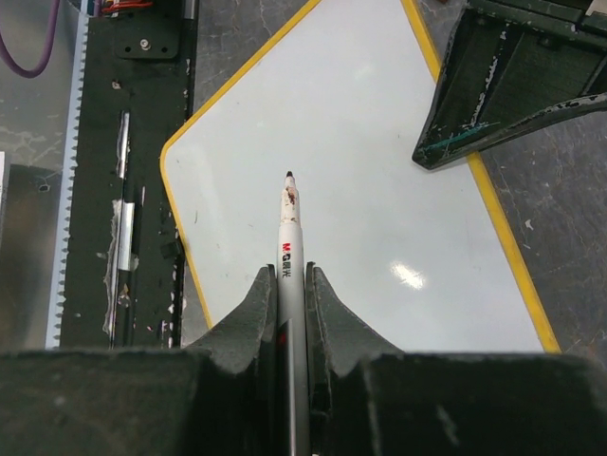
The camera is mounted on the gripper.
<question>What's the difference between how far the board at (354,142) is and how far the white marker at (289,237) is from the camera? (Unit: centimeters) Roughly is fine. Number only.</question>
<answer>10</answer>
<question>Estimate how far from the lens the point at (81,37) is. (Unit: centimeters) Roughly is fine. Number only.</question>
<answer>45</answer>
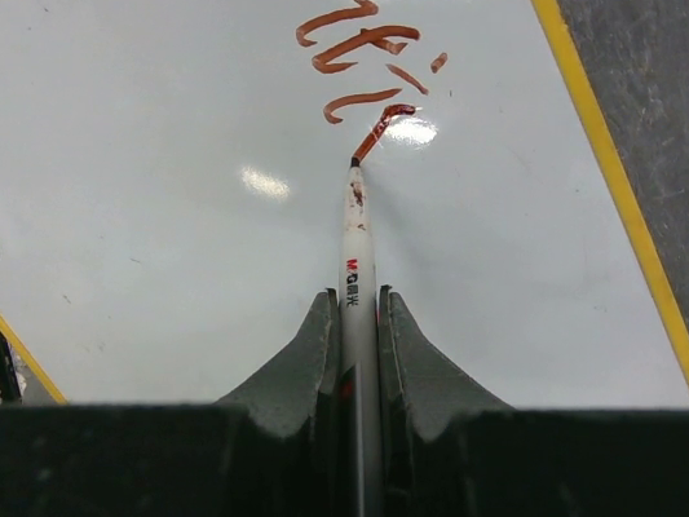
<question>Estimate how far from the lens the whiteboard at (133,213) is. (Unit: centimeters) Roughly is fine. Number only.</question>
<answer>22</answer>
